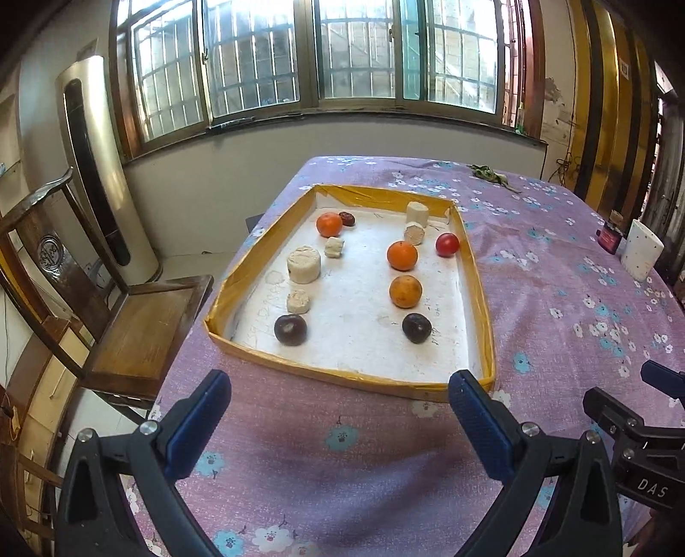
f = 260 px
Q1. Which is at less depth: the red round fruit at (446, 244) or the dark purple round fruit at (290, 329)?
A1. the dark purple round fruit

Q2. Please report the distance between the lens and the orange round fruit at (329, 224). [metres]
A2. around 0.334 metres

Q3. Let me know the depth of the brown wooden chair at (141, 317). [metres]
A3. around 0.634 metres

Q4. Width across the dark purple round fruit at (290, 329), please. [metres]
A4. around 0.028 metres

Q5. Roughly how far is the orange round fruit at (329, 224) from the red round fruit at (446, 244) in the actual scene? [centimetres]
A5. around 15.3 centimetres

